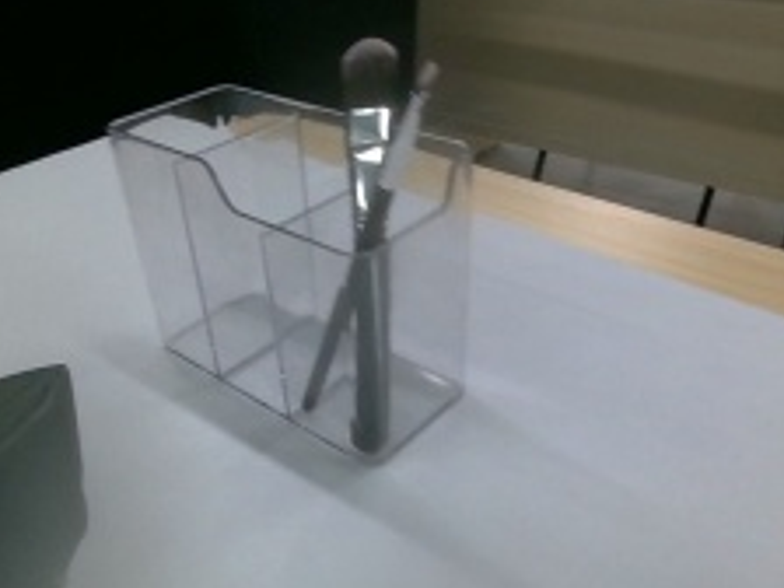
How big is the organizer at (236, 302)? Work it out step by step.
True span ≈ 12.2 cm
Opposite edges: (288, 99), (288, 418)
Span in pixels = 418 - 99 = 319 px
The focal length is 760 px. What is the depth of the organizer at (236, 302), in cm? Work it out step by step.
Depth = focal length × true span / span in pixels = 760 × 12.2 / 319 = 29.1 cm
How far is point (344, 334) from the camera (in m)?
0.240
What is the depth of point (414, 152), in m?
0.260
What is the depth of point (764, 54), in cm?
125.7
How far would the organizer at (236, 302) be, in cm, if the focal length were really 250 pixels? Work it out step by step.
Depth = focal length × true span / span in pixels = 250 × 12.2 / 319 = 9.6 cm
